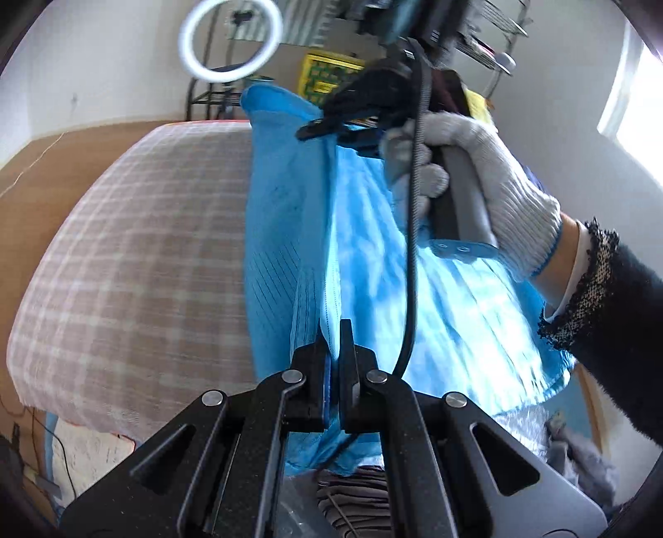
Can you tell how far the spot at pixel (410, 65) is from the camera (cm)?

13.7

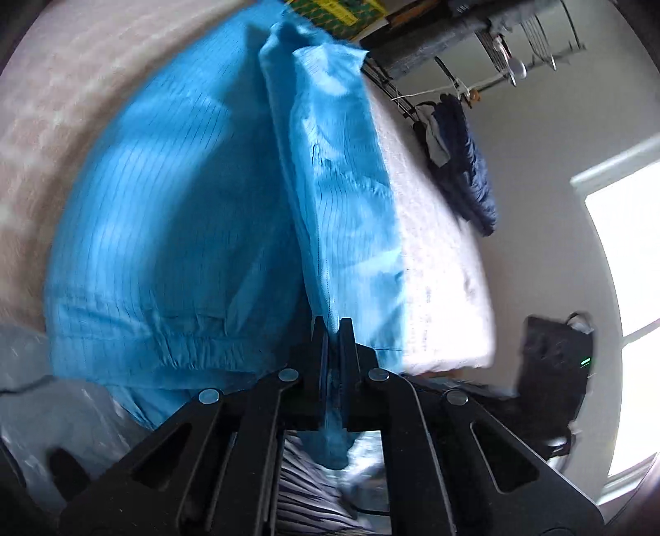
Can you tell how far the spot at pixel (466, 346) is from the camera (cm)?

39.0

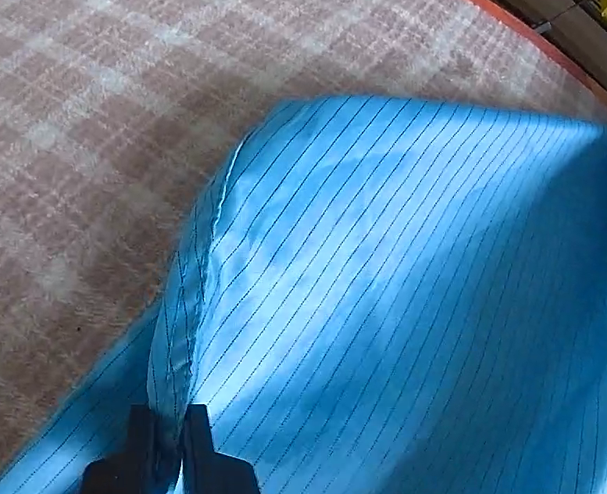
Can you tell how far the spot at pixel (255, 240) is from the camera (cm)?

13.6

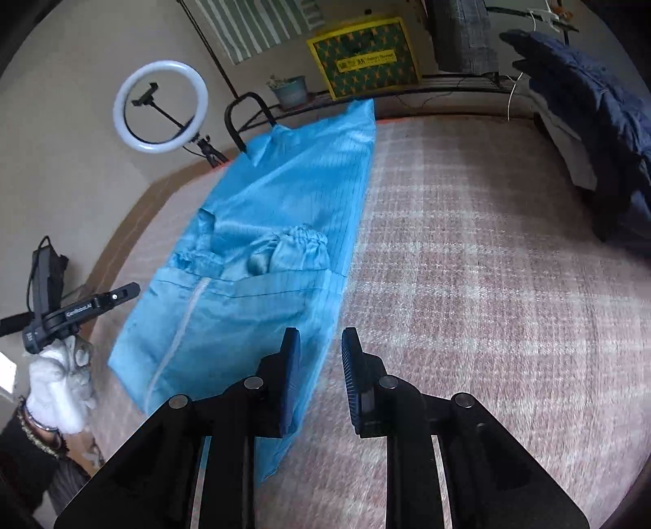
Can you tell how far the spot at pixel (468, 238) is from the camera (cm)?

18.1

